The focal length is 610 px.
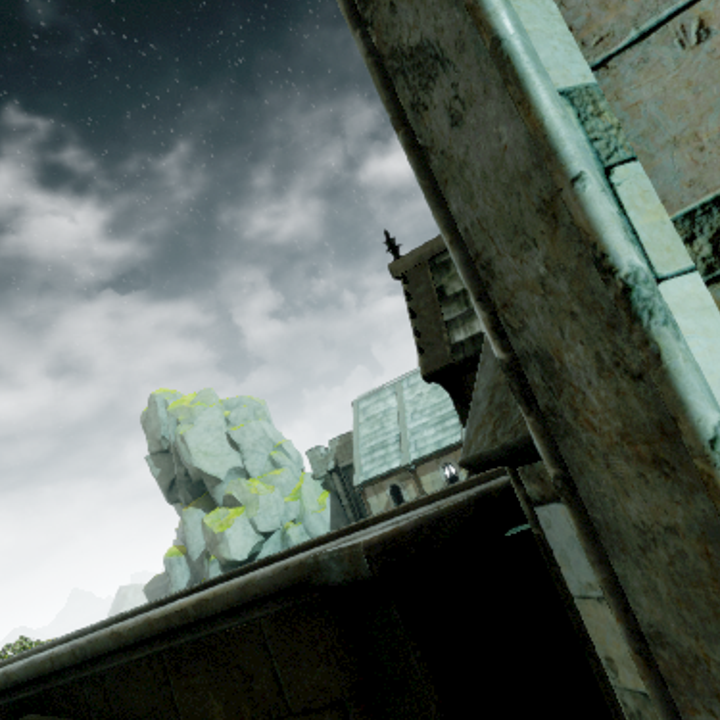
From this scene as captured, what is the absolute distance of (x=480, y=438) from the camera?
11.8ft

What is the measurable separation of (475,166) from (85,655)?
19.1 feet

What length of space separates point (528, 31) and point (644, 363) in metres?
0.90

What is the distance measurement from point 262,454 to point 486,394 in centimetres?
4454

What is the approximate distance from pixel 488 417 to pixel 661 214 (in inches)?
86.7

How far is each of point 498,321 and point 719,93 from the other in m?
0.77

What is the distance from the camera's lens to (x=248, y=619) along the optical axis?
16.1 ft

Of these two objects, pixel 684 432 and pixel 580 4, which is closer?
pixel 684 432

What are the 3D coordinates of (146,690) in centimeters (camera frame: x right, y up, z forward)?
(-192, -298, 546)

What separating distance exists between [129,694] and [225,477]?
4129 centimetres

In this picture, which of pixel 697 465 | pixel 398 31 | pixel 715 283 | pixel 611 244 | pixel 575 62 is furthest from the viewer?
pixel 398 31

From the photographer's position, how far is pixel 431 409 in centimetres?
4021

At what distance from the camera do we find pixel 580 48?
162cm

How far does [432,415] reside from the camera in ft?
131

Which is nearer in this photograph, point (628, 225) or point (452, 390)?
point (628, 225)

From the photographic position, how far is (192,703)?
5.22 meters

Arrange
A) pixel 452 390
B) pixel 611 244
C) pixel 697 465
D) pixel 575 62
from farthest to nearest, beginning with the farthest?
pixel 452 390
pixel 575 62
pixel 611 244
pixel 697 465

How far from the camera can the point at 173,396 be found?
5441cm

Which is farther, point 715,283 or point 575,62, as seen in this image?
point 575,62

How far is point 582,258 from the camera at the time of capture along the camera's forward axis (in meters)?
1.46

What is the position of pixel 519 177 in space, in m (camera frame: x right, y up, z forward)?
(0.41, 0.46, 1.59)

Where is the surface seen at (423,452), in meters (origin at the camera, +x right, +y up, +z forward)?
(3.96, -5.85, 38.33)

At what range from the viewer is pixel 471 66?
1641 millimetres
